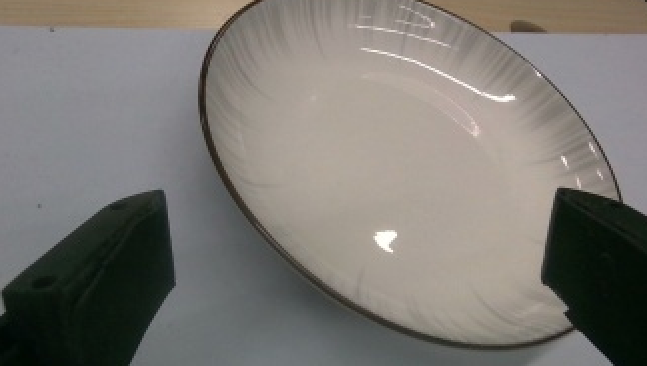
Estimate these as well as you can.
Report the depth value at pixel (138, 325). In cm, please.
7.6 cm
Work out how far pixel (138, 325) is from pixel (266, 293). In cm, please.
7.5 cm
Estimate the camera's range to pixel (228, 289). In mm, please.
145 mm
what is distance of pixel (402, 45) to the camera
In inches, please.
9.0 in
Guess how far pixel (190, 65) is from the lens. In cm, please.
19.9 cm
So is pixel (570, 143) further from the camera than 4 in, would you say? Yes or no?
yes
